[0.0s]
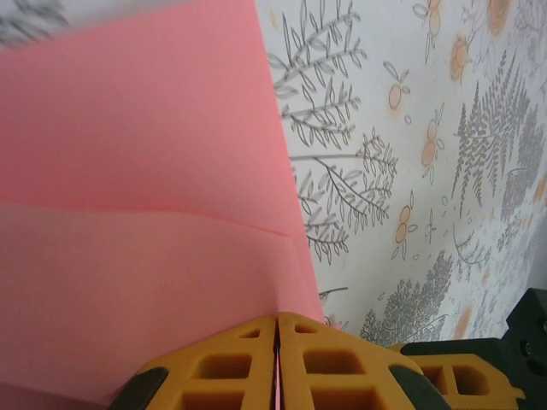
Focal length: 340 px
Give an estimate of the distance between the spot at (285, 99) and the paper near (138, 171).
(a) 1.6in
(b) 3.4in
(a)
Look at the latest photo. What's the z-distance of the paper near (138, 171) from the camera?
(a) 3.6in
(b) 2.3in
(b)
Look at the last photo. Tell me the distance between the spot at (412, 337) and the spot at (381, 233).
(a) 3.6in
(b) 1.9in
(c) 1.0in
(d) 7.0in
(a)
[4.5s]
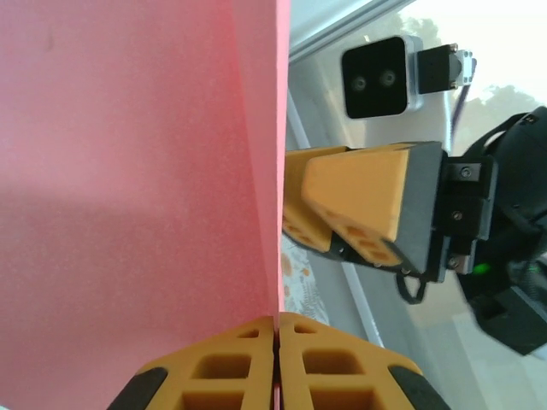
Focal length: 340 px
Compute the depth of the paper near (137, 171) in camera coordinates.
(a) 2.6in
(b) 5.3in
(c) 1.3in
(b)
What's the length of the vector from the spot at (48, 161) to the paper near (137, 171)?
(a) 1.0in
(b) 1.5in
(b)
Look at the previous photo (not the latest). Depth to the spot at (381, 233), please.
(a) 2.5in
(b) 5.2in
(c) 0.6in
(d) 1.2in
(b)
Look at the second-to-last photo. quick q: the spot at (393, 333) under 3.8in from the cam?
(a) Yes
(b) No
(b)
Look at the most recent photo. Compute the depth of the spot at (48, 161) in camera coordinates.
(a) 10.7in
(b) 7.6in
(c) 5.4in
(c)
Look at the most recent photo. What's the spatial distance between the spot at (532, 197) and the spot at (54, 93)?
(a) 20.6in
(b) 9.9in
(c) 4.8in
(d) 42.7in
(b)
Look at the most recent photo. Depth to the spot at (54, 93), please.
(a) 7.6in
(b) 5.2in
(b)
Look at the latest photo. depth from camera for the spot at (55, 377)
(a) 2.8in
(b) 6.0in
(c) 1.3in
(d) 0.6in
(b)
